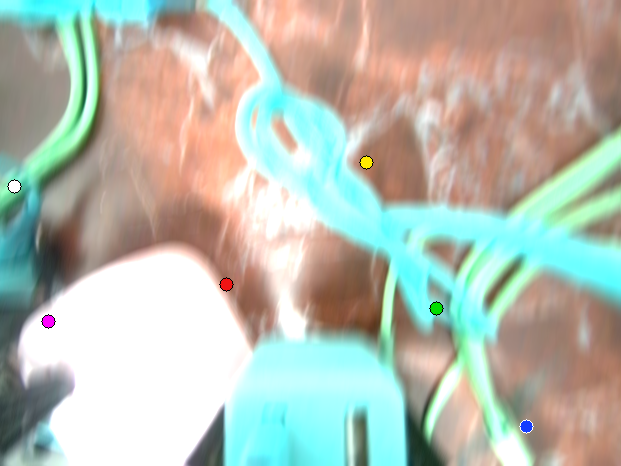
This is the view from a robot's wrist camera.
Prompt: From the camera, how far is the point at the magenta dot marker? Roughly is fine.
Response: 108 mm

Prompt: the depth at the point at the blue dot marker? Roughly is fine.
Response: 104 mm

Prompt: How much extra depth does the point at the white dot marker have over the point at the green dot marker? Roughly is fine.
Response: 33 mm

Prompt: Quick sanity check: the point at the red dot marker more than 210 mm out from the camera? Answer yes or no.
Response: No

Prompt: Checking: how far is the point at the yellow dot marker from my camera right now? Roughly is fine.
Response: 98 mm

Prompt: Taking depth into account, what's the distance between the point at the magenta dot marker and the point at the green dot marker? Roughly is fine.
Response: 155 mm

